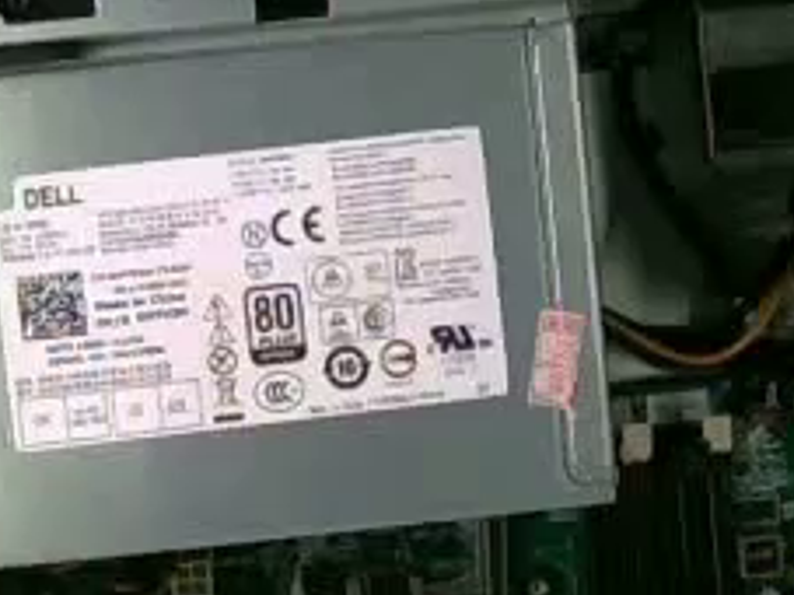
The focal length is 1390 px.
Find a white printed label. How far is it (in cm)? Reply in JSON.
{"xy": [285, 281], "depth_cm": 21.6}
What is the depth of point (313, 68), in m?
0.21
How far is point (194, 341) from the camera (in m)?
0.22
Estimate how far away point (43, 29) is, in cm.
20.5
